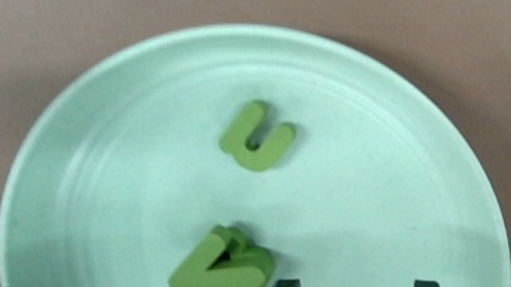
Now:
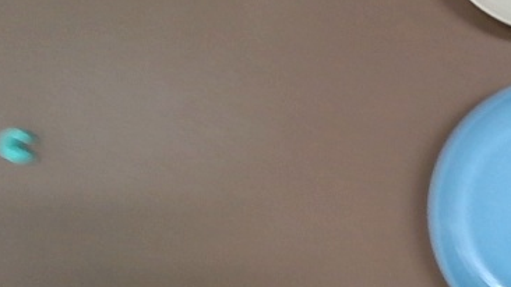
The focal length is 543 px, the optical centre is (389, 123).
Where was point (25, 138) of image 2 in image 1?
out of view
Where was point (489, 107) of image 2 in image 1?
out of view
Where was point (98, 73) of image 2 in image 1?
out of view
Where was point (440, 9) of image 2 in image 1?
out of view
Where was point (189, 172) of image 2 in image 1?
out of view
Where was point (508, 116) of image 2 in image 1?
out of view
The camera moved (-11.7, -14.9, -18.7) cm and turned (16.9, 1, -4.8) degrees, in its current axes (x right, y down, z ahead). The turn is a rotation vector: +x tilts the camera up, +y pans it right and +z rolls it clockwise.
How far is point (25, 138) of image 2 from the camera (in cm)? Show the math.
Same point in image 1: out of view, so can't triangulate
Depth by eye ≈ 41.9 cm
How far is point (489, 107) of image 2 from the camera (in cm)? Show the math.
Same point in image 1: out of view, so can't triangulate
Depth by eye ≈ 40.5 cm
